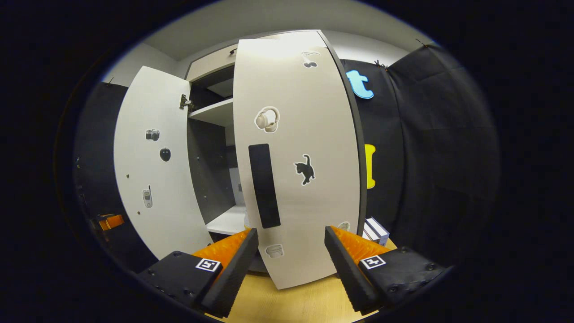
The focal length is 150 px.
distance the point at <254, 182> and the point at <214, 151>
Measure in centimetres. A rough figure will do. 35
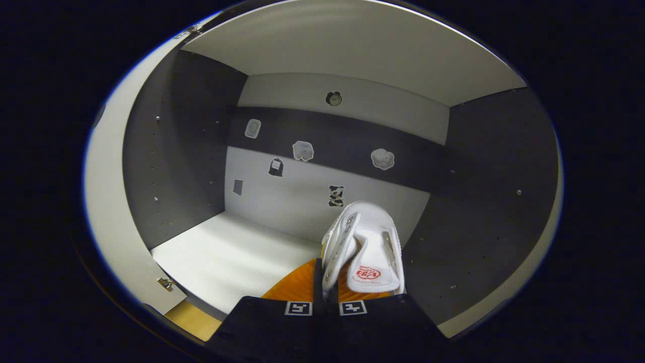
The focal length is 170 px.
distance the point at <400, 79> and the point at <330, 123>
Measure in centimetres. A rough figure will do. 18
